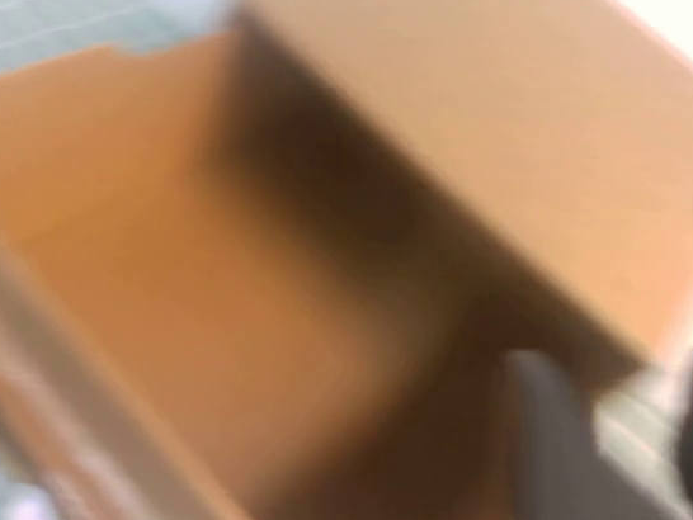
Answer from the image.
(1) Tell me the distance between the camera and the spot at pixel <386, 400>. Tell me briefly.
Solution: 49.9 centimetres, roughly.
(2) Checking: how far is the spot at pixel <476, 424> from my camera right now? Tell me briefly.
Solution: Maybe 48.7 centimetres.
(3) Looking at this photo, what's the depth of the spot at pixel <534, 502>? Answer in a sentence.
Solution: That's 7.4 centimetres.
